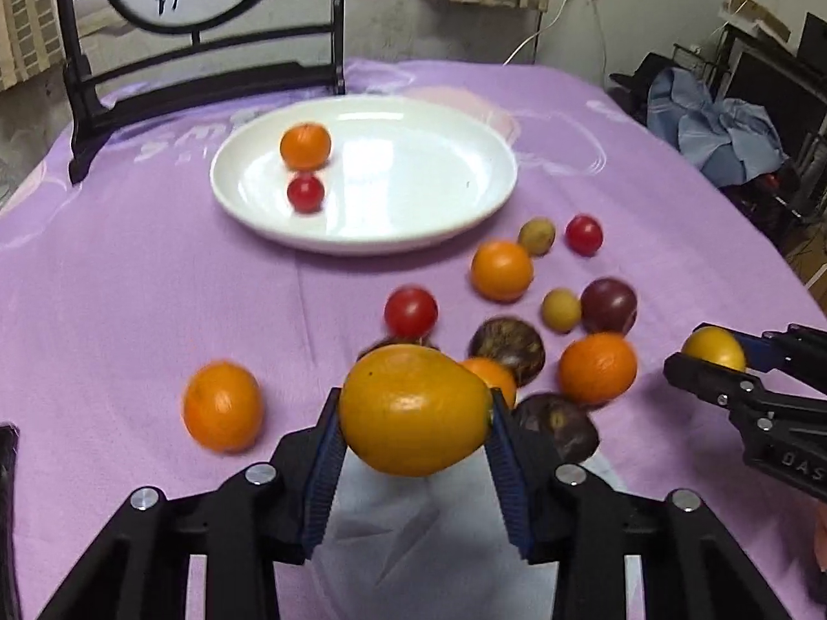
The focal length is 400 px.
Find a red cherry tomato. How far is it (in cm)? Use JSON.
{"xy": [411, 312], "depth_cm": 21.2}
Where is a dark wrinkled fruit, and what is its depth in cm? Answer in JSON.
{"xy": [508, 341], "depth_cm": 20.7}
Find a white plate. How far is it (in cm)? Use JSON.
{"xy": [411, 175], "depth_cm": 33.4}
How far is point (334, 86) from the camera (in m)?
0.417
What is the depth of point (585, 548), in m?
0.056
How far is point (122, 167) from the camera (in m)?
0.339
